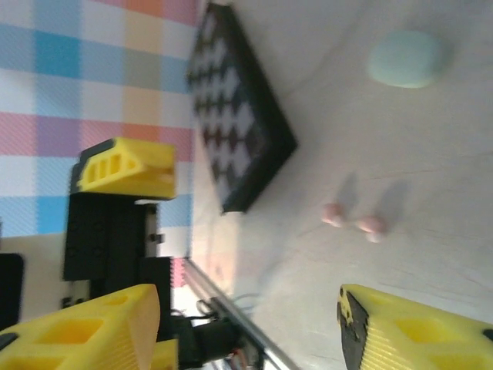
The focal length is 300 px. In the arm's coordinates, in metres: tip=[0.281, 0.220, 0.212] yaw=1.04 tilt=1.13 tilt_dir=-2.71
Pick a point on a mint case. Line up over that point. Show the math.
Mint case: pixel (406, 59)
Spot straight below the gripper: right of the picture
Gap right in the picture ≈ -0.051 m
Gap up in the picture ≈ 0.143 m
Picture right, in the arm's axes = (cos(yaw), sin(yaw)) = (cos(1.04), sin(1.04)) = (0.506, 0.862)
Picture up, in the arm's axes = (-sin(yaw), cos(yaw)) = (-0.862, 0.506)
Move = gap right · picture right + gap up · picture up = -0.051 · (0.506, 0.862) + 0.143 · (-0.862, 0.506) = (-0.149, 0.028) m
New position = tip + move = (0.281, 0.220) + (-0.149, 0.028) = (0.132, 0.248) m
Length of the move = √((-0.149)² + 0.028²) = 0.152 m
Lined up before moving (within 0.02 m)? 0.152 ≥ 0.02, so no
